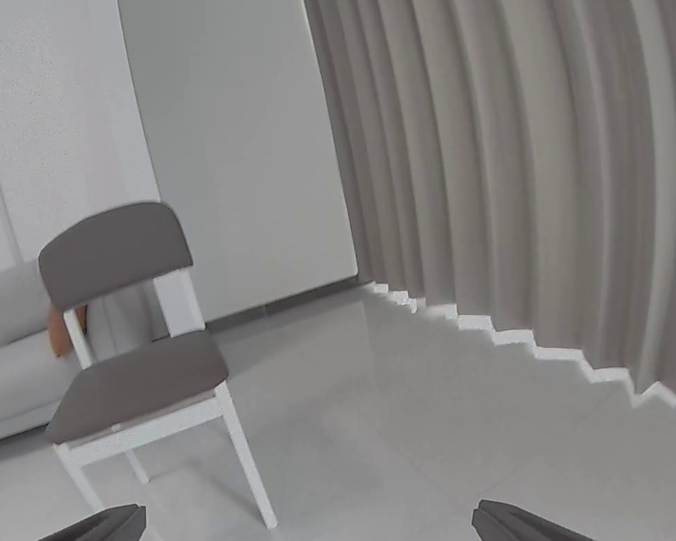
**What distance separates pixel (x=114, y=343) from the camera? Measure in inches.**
48.0 in.

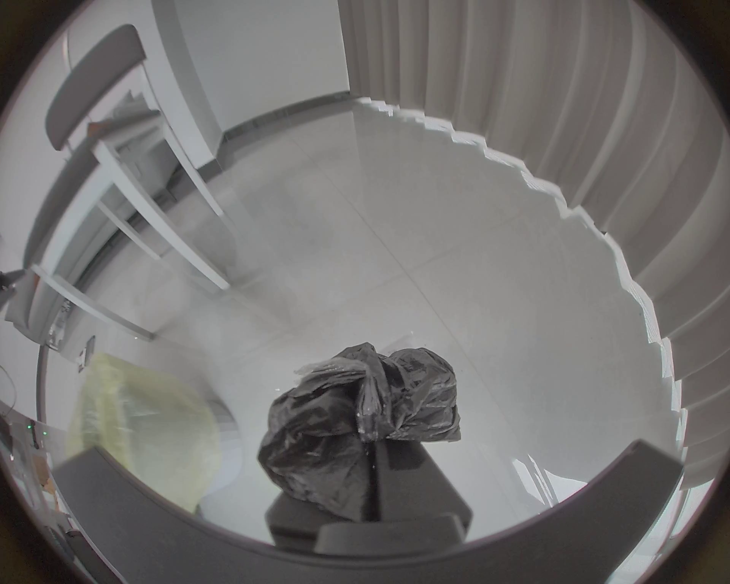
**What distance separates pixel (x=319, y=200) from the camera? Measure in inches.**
23.5 in.

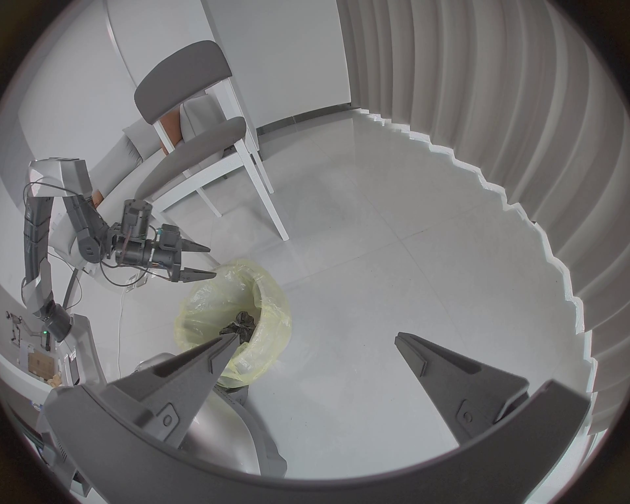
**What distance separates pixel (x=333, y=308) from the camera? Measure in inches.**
20.4 in.

